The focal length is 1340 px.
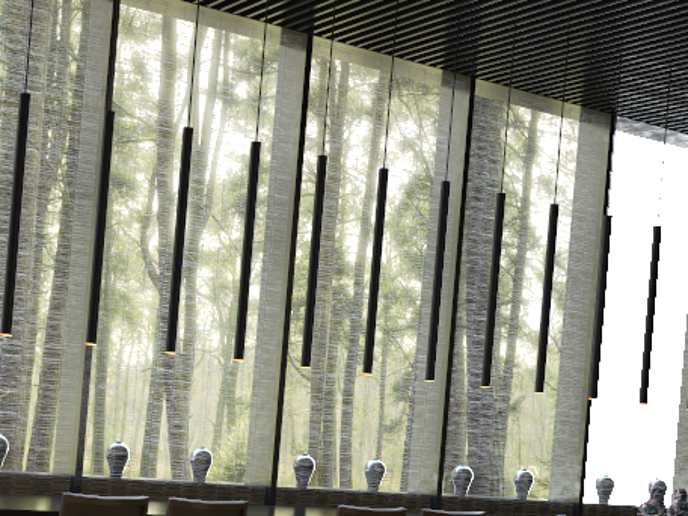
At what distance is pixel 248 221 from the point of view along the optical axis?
7.76 metres

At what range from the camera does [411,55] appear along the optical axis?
990 centimetres

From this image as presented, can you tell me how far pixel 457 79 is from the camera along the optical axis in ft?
34.3

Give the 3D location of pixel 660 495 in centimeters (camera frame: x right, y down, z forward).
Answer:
(217, 164, 934)

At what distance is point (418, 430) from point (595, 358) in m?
1.44

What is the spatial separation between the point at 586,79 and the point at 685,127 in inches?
63.2

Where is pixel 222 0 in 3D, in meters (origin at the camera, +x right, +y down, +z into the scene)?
(-0.80, -1.65, 8.89)

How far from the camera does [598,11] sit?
8776mm

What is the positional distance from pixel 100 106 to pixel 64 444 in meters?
2.17

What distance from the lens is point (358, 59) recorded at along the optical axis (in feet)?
33.0

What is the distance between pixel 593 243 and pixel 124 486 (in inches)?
182

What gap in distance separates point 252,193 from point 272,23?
1956mm

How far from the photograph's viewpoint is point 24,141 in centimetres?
695

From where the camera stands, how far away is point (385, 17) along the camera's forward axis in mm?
9153

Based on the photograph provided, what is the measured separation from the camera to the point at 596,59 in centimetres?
976

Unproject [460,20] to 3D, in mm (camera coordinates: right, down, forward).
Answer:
(737, -1516, 9047)

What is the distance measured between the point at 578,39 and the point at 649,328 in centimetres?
206

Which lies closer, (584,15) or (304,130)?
(584,15)

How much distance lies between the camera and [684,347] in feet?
40.1
